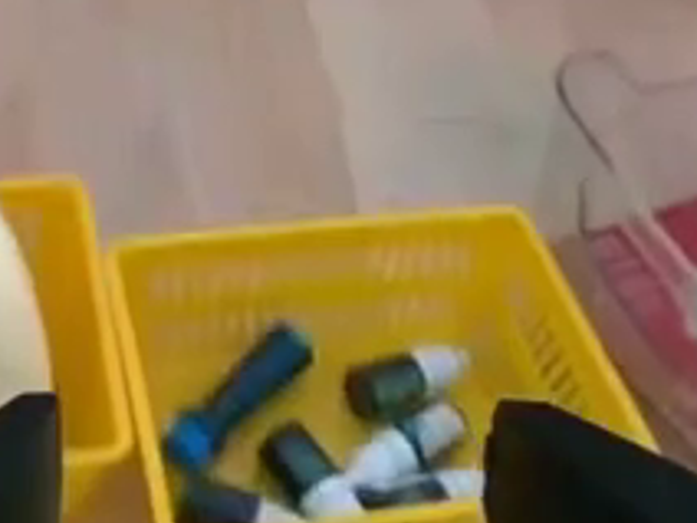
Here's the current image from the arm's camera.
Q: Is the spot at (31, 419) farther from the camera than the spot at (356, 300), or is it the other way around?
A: Between the spot at (31, 419) and the spot at (356, 300), the object deeper in the scene is the spot at (356, 300).
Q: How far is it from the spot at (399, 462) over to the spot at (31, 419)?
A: The Euclidean distance from the spot at (399, 462) to the spot at (31, 419) measures 27.3 cm.
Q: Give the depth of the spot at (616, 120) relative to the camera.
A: The spot at (616, 120) appears at a camera distance of 42.6 cm.
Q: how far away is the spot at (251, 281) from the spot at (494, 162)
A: A straight line from the spot at (494, 162) to the spot at (251, 281) would be 16.7 cm long.
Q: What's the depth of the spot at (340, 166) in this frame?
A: The estimated depth of the spot at (340, 166) from the camera is 47.5 cm.
